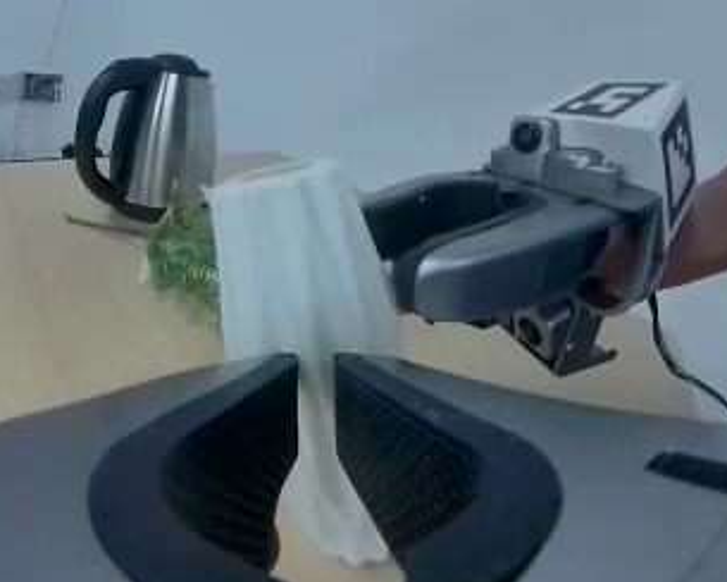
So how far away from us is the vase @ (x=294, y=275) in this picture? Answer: The z-distance from the camera to the vase @ (x=294, y=275) is 11.5 cm.
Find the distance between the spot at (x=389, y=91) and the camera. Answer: Along the camera's viewing axis, the spot at (x=389, y=91) is 69.4 cm out.
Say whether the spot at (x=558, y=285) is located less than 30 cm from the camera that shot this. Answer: yep
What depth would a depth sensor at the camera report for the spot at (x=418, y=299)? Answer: The camera sees the spot at (x=418, y=299) at a depth of 12.3 cm.
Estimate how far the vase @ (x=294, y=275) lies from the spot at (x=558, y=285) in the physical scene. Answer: The vector from the spot at (x=558, y=285) to the vase @ (x=294, y=275) has a length of 10.2 cm.
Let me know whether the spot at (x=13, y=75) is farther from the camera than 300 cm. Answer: nope
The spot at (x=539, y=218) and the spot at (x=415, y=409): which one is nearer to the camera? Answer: For the spot at (x=539, y=218) versus the spot at (x=415, y=409), closer to the camera is the spot at (x=415, y=409).
